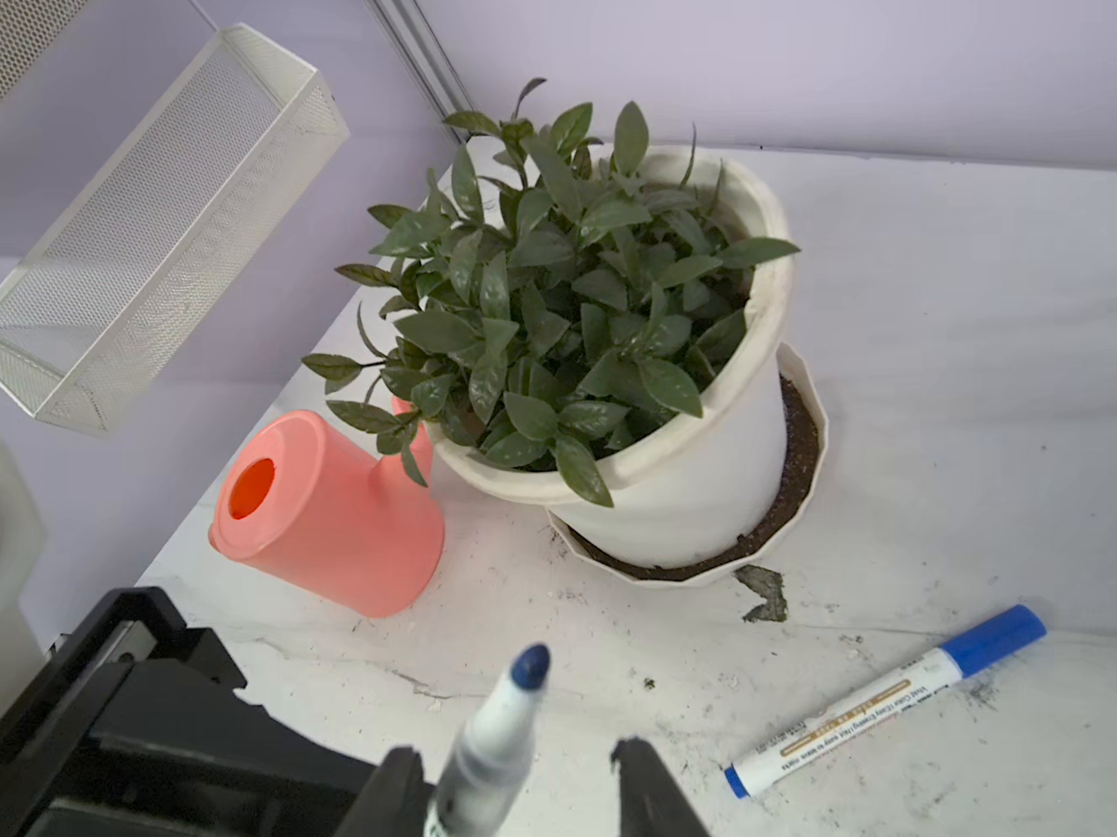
In the real world, the longest dimension of the pink watering can is about 14.6 centimeters.
From the image, the width of the pink watering can is estimated at 8.7 centimeters.
Between the blue cap at pixel x=984, y=645 and the pink watering can, the one that comes first in depth is the blue cap.
The direct distance between the pink watering can at pixel x=324, y=517 and the potted plant at pixel x=590, y=316 works out to 20.1 centimeters.
